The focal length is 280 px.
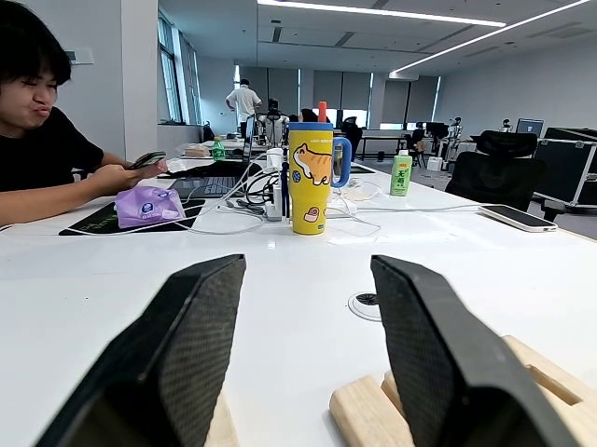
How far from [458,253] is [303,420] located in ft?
1.330

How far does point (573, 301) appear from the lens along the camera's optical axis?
13.86 inches

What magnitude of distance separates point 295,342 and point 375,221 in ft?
1.489

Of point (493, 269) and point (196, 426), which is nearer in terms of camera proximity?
point (196, 426)

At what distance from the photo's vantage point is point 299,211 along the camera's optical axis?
0.560 metres

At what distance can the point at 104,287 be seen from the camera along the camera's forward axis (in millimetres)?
364

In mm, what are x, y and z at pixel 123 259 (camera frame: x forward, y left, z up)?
(445, 284, -25)

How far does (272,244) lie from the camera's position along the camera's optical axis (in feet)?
1.700

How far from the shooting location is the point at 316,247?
50.6 cm

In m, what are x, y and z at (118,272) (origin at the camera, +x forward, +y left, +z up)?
(0.403, 0.264, -0.041)

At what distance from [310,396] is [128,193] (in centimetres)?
56.8

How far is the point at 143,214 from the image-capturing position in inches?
23.11

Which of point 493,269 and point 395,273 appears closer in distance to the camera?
point 395,273

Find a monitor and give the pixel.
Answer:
(531,126)

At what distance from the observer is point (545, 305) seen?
1.123 feet

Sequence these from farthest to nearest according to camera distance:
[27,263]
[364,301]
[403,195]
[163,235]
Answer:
[403,195] → [163,235] → [27,263] → [364,301]

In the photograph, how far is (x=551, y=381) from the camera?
20.7 cm

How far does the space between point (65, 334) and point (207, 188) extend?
719 mm
